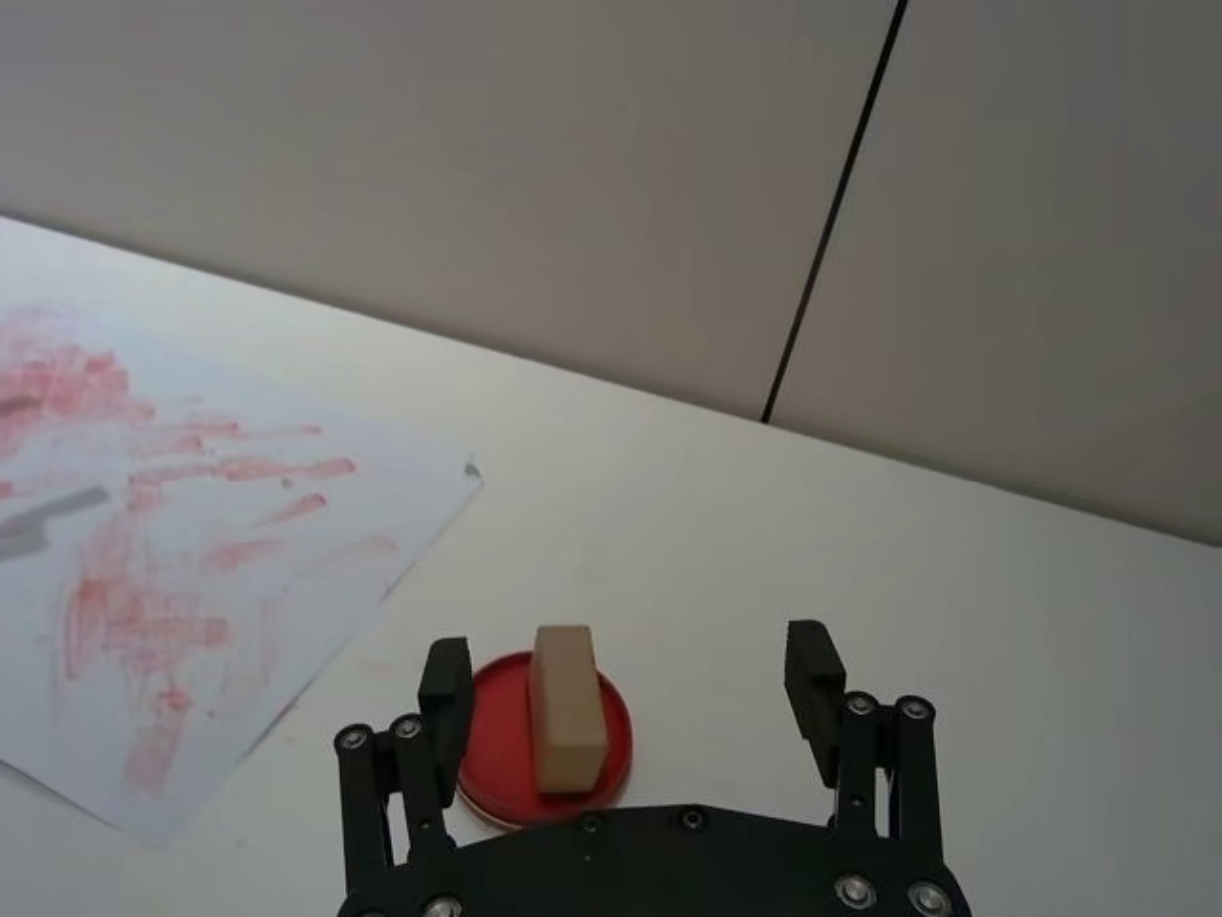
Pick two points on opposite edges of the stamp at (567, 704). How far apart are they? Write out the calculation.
Real span ≈ 5.5 cm
Opposite edges: (561, 625), (574, 794)
Apparent span = √((574 − 561)² + (794 − 625)²) = 169 px
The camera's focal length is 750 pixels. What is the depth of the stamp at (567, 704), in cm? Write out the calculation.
Depth = focal length × real span / apparent span = 750 × 5.5 / 169 = 24.4 cm
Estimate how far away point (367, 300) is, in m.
0.492
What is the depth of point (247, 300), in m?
0.469
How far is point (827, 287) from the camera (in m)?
0.430
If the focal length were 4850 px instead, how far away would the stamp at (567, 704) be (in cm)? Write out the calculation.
Depth = focal length × real span / apparent span = 4850 × 5.5 / 169 = 157.8 cm
